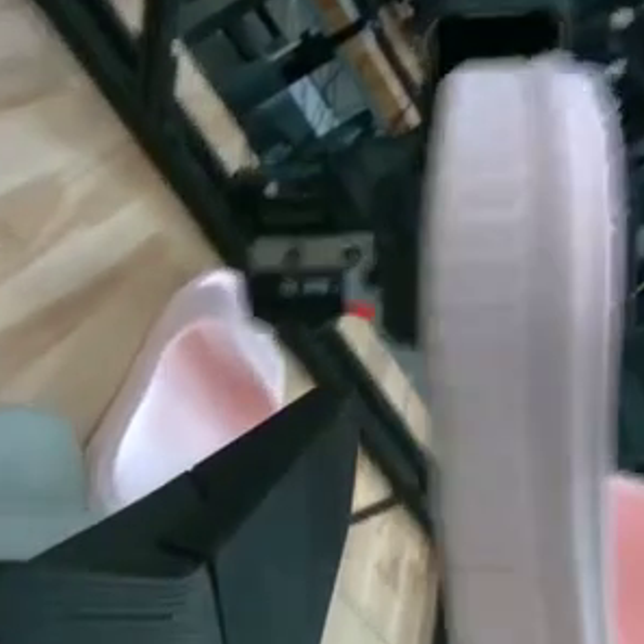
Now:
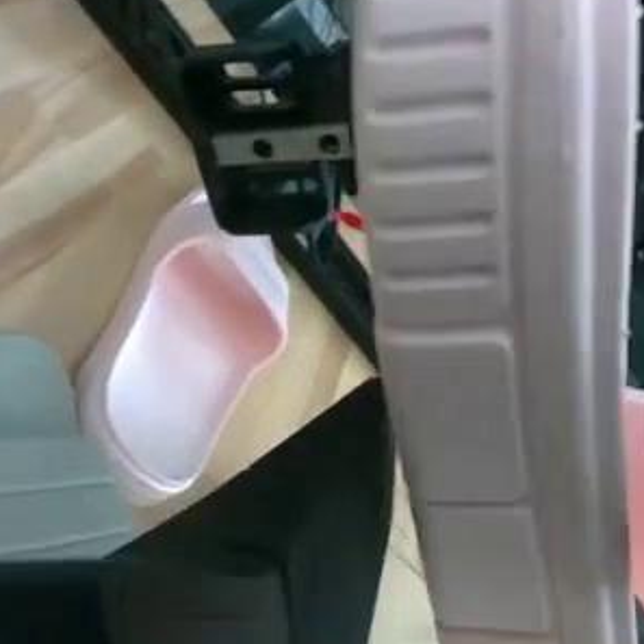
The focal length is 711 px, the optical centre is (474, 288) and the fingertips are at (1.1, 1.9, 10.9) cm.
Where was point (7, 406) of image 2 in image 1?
[24, 477]
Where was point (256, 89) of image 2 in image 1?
[292, 204]
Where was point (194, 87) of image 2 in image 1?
[236, 200]
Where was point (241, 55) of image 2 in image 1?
[286, 177]
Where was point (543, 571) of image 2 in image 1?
[543, 617]
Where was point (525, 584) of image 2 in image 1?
[529, 627]
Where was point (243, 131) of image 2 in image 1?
[276, 239]
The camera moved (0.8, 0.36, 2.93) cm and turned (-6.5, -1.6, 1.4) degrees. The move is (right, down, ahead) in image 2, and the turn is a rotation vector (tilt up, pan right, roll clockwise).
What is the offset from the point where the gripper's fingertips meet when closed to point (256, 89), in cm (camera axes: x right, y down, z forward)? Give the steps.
In image 1: (292, 204)
Lens distortion: small
Corrected for the turn = (292, 204) rotated by (6.5, 1.6, -1.4) degrees = (307, 126)
Disparity in x = 307 − 256 = 51 px
Pixels from centre = 307 − 474 = -167 px
Depth = (focal length × move right − pixels from centre × move ahead) ÷ disparity = (711 × 0.8 − (-167) × 2.93) ÷ 51 = (568.8 − (-489.31)) ÷ 51 = 1058.11 ÷ 51 = 20.7 cm
Right of the camera = (x − centre x) × depth ÷ focal length = (256 − 474) × 20.7 ÷ 711 = -6.3 cm
Down from the camera = (y − centre y) × depth ÷ focal length = (89 − 288) × 20.7 ÷ 711 = -5.8 cm
Offset = (right, down, depth) − fingertips = (-6.3, -5.8, 20.7) − (1.1, 1.9, 10.9) = (-7.4, -7.7, 9.8) cm
If I closed now, would that point be between the fingertips? no
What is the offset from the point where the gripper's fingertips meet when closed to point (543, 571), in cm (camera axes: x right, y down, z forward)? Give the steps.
In image 1: (543, 617)
Lens distortion: small
Corrected for the turn = (543, 617) rotated by (6.5, 1.6, -1.4) degrees = (566, 523)
Disparity in y = 523 − 571 = -48 px
Pixels from centre = 523 − 288 = 235 px
Depth = (focal length × move down − pixels from centre × move ahead) ÷ disparity = (711 × 0.36 − 235 × 2.93) ÷ (-48) = (255.96 − 688.55) ÷ (-48) = -432.59 ÷ (-48) = 9.0 cm
Right of the camera = (x − centre x) × depth ÷ focal length = (543 − 474) × 9.0 ÷ 711 = 0.9 cm
Down from the camera = (y − centre y) × depth ÷ focal length = (571 − 288) × 9.0 ÷ 711 = 3.6 cm
Offset = (right, down, depth) − fingertips = (0.9, 3.6, 9.0) − (1.1, 1.9, 10.9) = (-0.2, 1.7, -1.9) cm
If I closed now, would that point be between the fingertips? yes
